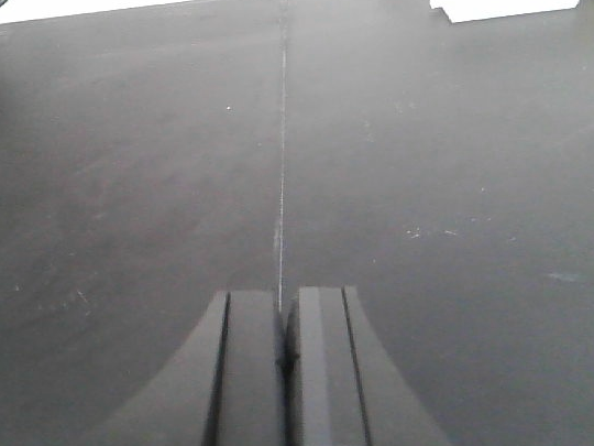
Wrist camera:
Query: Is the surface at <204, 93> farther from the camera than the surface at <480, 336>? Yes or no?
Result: Yes.
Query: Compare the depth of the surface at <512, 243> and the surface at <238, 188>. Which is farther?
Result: The surface at <238, 188>.
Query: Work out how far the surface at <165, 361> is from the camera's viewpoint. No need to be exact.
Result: Around 277 millimetres.
